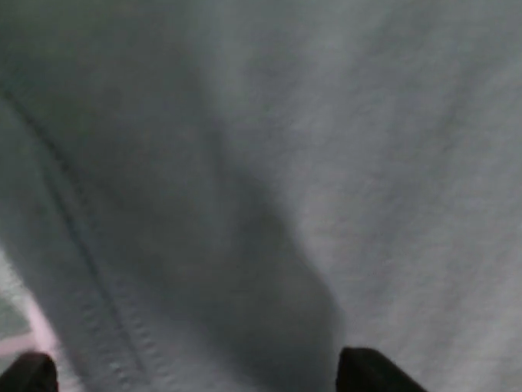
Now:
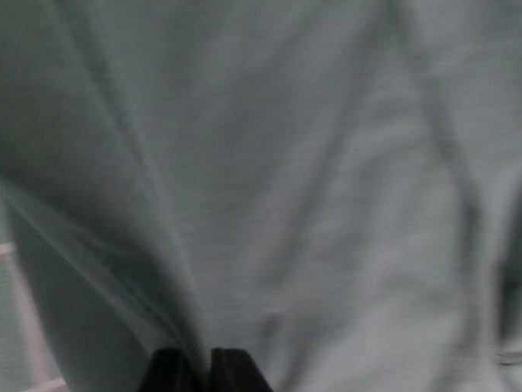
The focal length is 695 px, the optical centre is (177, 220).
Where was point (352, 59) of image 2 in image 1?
out of view
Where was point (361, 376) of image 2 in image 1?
out of view
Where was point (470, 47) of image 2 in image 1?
out of view
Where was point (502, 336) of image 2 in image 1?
out of view
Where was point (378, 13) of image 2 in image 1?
out of view
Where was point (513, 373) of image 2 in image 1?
out of view
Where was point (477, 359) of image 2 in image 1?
out of view
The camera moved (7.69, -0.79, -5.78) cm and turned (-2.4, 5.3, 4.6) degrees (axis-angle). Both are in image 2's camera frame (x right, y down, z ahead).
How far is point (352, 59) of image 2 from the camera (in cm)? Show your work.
In image 1: out of view, so can't triangulate
Depth by eye: about 21.0 cm
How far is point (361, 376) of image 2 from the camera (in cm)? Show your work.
In image 1: out of view, so can't triangulate
Depth by eye: about 24.8 cm
